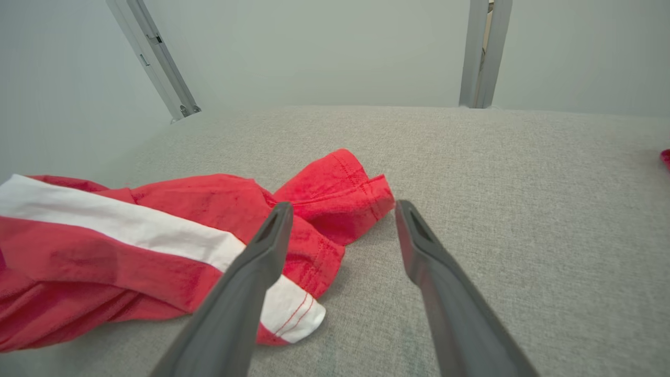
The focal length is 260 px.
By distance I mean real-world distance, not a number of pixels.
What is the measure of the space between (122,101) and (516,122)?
3.292 ft

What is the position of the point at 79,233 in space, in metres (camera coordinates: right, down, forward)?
(-0.163, 0.030, 0.159)

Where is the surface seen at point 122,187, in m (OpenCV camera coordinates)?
(-0.303, 0.000, 0.363)

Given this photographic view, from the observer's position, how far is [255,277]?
74mm

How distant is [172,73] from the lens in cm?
92.9

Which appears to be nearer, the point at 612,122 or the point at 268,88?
the point at 612,122

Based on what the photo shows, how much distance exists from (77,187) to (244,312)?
222 mm

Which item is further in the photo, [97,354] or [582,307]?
[97,354]

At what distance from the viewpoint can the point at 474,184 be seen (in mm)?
237

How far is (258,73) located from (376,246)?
0.795m

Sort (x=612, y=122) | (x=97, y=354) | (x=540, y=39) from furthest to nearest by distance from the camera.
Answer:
1. (x=540, y=39)
2. (x=612, y=122)
3. (x=97, y=354)

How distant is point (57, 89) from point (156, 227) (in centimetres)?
79.7

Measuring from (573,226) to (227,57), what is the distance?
0.945 meters

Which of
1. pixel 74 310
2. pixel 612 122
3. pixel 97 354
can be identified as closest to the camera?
pixel 74 310

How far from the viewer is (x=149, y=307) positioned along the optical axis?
18.9 cm

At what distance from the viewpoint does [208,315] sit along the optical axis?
2.38 inches

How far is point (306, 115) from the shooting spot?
438mm

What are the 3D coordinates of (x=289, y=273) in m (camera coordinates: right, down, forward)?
(-0.030, 0.058, 0.174)

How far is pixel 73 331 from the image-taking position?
179 millimetres

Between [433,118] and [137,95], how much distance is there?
2.997 ft

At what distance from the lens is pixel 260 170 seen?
316 millimetres

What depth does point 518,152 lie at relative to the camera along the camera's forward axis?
26.3cm

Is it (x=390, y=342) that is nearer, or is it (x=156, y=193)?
(x=390, y=342)
